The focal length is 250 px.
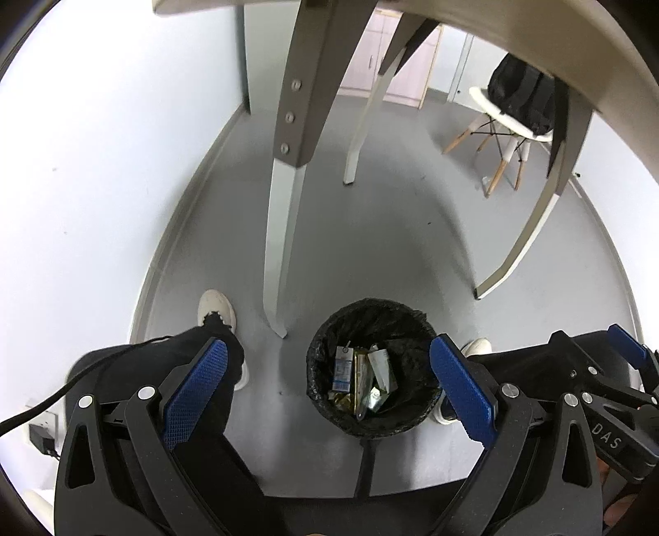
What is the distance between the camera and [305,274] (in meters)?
0.79

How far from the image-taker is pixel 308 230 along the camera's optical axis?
0.87 m

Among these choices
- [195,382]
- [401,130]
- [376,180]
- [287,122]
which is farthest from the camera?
[401,130]

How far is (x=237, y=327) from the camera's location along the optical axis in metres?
0.69

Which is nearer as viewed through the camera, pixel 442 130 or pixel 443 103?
pixel 442 130

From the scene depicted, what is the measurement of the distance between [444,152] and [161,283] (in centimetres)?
151.4

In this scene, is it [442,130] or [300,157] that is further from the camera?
[442,130]

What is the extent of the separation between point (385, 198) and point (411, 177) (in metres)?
0.22

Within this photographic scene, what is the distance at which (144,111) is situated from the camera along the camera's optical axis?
0.48m

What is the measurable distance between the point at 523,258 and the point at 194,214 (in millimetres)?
1421

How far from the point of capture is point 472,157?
49.64 inches

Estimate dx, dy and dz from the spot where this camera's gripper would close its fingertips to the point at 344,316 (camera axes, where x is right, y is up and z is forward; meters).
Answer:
(0.032, -0.047, 0.334)

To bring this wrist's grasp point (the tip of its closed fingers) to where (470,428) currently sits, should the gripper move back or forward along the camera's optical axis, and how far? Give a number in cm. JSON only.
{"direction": "back", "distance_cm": 6.4}

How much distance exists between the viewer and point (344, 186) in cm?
99.4

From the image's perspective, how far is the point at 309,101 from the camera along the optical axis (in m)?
0.22

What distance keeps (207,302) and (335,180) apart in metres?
0.69

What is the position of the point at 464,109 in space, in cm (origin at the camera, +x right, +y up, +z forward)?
(128.1, 150.9, 174.7)

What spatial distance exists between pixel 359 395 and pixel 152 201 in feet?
2.73

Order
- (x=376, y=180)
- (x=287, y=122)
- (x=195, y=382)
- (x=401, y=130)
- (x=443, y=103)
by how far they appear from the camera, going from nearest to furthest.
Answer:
(x=195, y=382), (x=287, y=122), (x=376, y=180), (x=401, y=130), (x=443, y=103)

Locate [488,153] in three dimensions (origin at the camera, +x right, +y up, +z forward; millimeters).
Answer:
(1088, 794, 1325)

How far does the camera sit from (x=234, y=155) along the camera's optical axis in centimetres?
107.8

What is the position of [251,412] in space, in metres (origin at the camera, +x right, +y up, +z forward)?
(-0.200, -0.370, 0.571)

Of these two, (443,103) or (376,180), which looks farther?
(443,103)

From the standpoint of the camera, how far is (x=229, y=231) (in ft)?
2.79

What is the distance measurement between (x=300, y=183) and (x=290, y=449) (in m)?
0.61

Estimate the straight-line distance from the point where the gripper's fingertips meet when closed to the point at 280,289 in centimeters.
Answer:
34.6

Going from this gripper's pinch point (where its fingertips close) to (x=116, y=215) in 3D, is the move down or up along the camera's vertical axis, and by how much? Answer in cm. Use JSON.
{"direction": "up", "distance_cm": 18.5}
